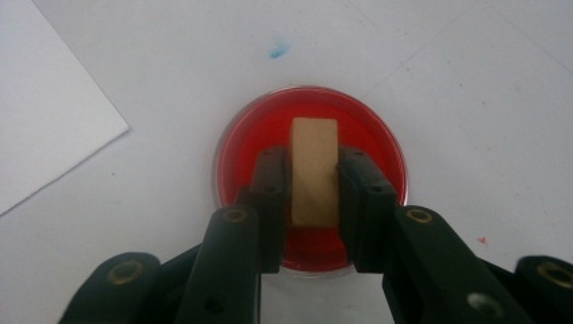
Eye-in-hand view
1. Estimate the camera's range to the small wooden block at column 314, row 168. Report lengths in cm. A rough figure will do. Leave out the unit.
9
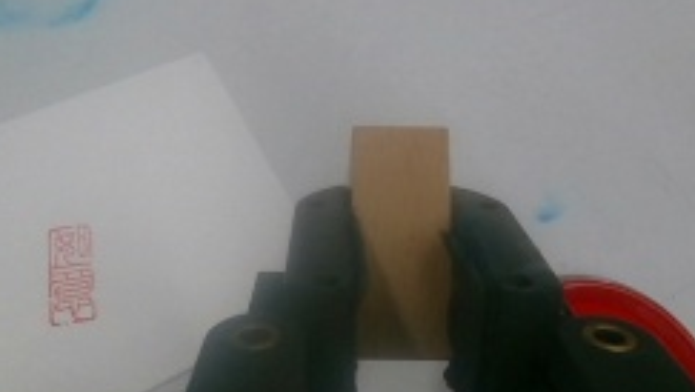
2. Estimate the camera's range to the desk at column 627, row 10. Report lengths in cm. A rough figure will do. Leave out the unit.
27
